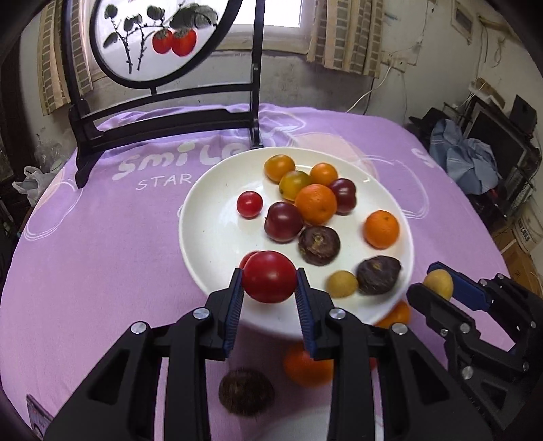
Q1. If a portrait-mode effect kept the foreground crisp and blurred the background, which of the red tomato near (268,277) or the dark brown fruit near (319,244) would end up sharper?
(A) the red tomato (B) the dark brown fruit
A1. A

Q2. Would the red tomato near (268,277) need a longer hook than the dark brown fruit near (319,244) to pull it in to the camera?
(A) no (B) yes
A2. A

